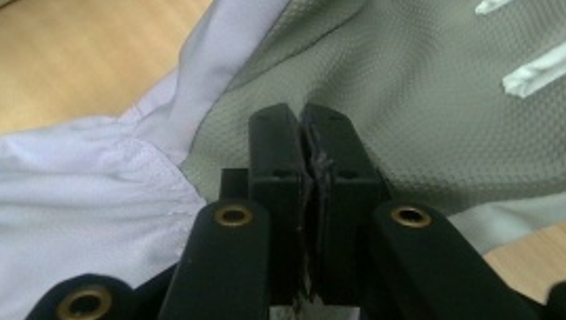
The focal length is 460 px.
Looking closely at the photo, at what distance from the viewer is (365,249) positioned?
80mm

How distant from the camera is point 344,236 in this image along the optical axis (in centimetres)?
8.2

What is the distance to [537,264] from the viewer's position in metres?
0.232

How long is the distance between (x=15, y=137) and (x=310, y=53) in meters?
0.160

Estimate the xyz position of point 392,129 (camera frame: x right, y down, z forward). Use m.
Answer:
(0.037, -0.011, 0.157)

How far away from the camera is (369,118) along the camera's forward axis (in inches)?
6.32

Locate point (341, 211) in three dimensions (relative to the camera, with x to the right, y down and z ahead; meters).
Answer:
(0.010, 0.009, 0.081)

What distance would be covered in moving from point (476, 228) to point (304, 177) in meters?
0.084

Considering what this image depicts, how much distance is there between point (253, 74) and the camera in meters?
0.146

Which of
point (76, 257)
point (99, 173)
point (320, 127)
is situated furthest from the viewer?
point (99, 173)

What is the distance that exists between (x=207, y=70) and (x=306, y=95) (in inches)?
1.30

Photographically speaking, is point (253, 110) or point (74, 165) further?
point (74, 165)

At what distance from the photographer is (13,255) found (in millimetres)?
191

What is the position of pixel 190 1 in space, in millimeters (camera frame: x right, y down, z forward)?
(-56, -97, 268)

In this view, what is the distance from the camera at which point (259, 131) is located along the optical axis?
0.100 metres

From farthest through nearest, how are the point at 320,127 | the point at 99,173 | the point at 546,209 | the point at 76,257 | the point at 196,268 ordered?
1. the point at 99,173
2. the point at 76,257
3. the point at 546,209
4. the point at 320,127
5. the point at 196,268

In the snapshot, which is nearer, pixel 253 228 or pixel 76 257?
pixel 253 228

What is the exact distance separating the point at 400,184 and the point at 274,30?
0.058 metres

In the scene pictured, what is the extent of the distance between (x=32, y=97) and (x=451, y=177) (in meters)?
0.213

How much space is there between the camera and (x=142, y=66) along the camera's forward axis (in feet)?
0.818

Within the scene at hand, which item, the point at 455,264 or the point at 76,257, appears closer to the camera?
the point at 455,264

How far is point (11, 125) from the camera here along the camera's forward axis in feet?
0.755
